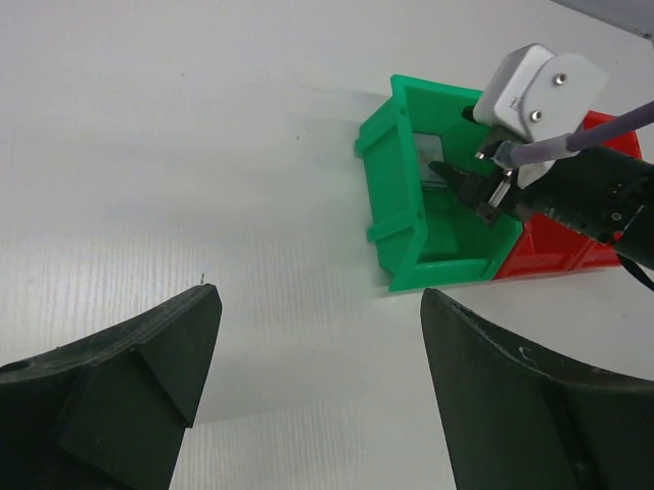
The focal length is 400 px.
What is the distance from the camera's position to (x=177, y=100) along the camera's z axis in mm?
334

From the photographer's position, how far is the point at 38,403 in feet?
0.19

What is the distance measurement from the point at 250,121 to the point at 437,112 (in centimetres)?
17.7

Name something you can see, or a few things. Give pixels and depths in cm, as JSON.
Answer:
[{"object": "green bin", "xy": [393, 209], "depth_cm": 34.3}]

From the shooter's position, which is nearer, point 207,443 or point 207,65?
point 207,443

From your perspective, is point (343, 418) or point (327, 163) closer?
point (343, 418)

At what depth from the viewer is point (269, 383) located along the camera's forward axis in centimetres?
31.6

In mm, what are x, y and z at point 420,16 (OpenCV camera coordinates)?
(111, -273, 480)

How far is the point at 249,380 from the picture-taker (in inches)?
12.25

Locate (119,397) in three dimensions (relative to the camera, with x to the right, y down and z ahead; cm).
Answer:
(-4.3, 3.2, 8.0)

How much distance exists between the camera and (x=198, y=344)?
4.92 inches

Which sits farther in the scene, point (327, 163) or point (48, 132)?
point (327, 163)

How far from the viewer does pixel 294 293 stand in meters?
0.34

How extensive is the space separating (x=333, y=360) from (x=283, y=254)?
101mm

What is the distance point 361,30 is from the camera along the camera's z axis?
1.428 feet

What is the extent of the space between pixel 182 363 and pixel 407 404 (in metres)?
0.30

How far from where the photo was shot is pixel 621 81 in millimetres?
659

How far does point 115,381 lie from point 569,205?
0.26m
